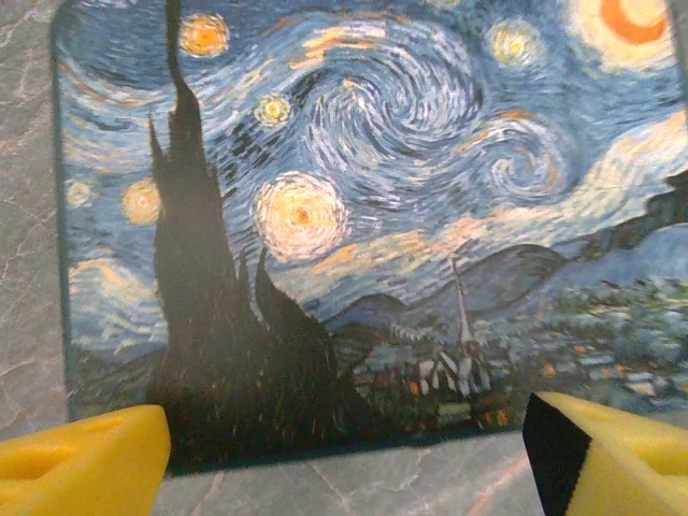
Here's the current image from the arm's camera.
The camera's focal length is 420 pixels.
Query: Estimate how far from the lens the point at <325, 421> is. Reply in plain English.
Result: From the lens, the point at <325, 421> is about 0.104 m away.
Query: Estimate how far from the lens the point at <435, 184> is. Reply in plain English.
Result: From the lens, the point at <435, 184> is about 0.111 m away.
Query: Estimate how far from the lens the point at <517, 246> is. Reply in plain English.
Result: From the lens, the point at <517, 246> is about 0.111 m away.
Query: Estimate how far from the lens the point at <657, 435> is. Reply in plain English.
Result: From the lens, the point at <657, 435> is about 0.070 m away.
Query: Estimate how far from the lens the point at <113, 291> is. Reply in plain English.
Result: From the lens, the point at <113, 291> is about 0.104 m away.
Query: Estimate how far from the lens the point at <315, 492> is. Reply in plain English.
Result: From the lens, the point at <315, 492> is about 0.173 m away.
